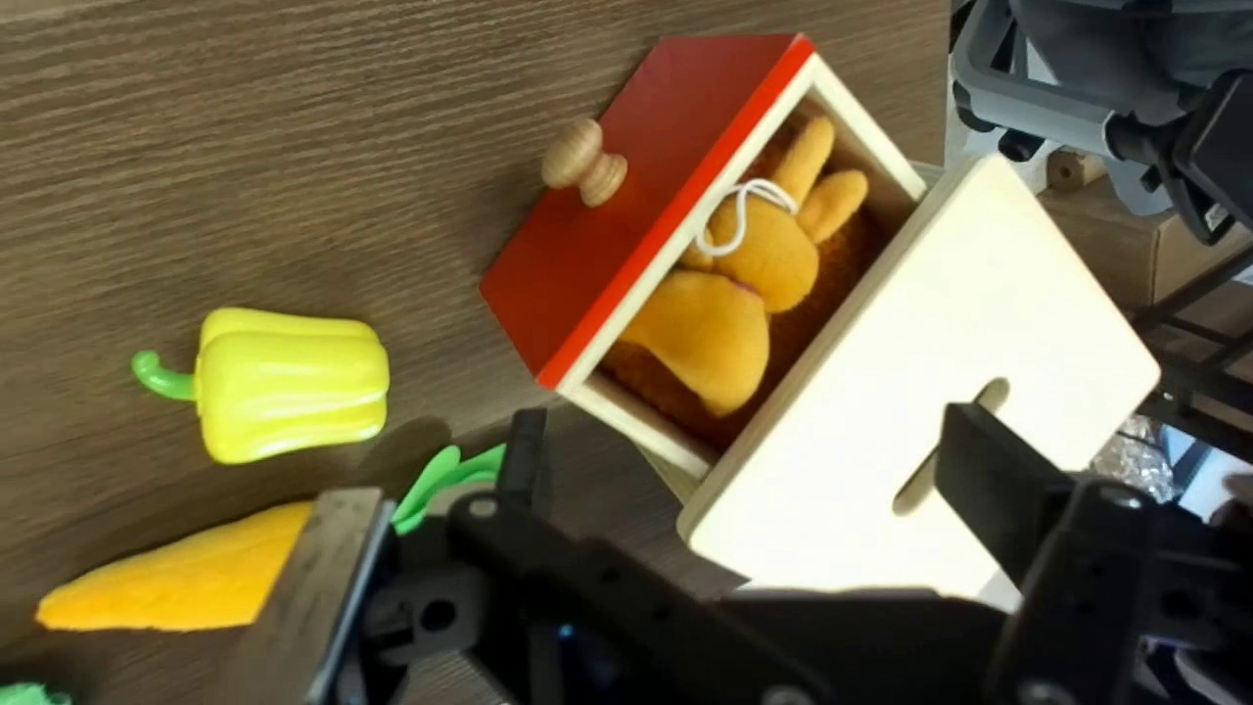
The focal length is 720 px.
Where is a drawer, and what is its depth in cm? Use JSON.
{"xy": [636, 197], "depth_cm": 21.8}
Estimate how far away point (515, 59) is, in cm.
25.8
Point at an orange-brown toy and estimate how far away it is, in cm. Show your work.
Position in the image: (719, 328)
Opposite edges: (676, 377), (832, 173)
Size in the image = sqrt((832 - 676)**2 + (377 - 173)**2) = 257 px
Physical size ~ 8.2 cm
Distance from the camera = focal length * physical size / size in the image = 720 * 8.2 / 257 = 23.0 cm
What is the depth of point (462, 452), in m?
0.316
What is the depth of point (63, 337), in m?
0.240
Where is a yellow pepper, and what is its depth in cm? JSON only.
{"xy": [295, 386], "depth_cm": 23.0}
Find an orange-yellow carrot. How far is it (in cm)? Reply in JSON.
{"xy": [187, 578], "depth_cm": 26.1}
